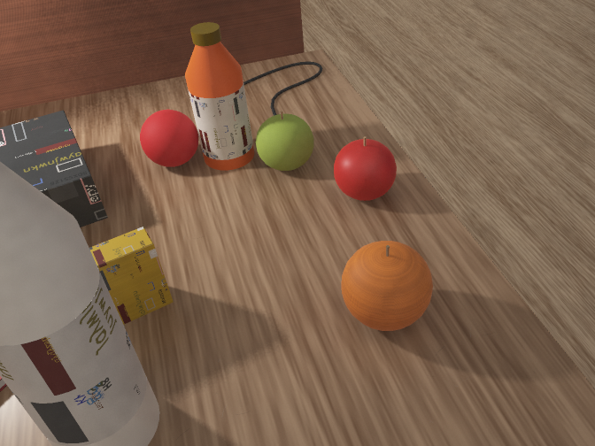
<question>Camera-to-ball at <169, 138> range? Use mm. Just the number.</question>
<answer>650</answer>
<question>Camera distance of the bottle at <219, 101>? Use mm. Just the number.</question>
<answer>622</answer>
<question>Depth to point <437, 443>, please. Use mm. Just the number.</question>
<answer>407</answer>
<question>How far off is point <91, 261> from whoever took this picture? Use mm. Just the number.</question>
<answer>339</answer>
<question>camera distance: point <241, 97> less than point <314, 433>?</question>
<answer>Nope.</answer>
